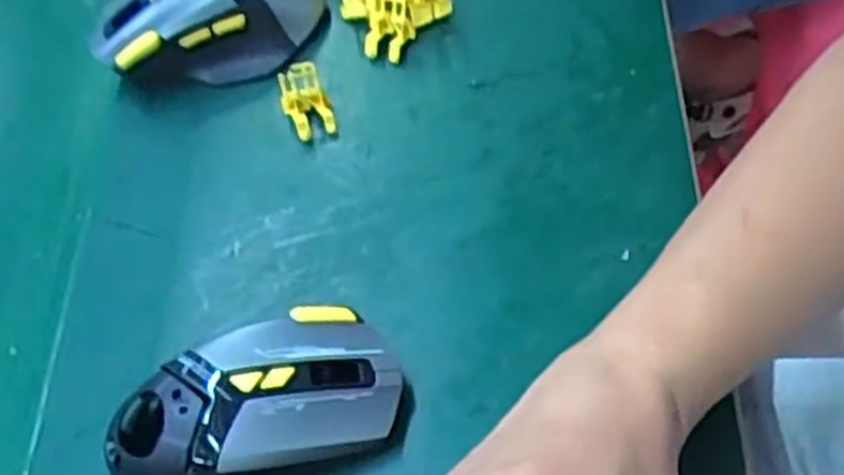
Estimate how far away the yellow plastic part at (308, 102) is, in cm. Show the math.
Opposite edges: (300, 61), (330, 137)
True size ≈ 4.1 cm
Apparent size = √((330 - 300)² + (137 - 61)²) = 82 px
Focal length ≈ 860 px
Distance from the camera = focal length · true size / apparent size = 860 · 4.1 / 82 = 43.0 cm
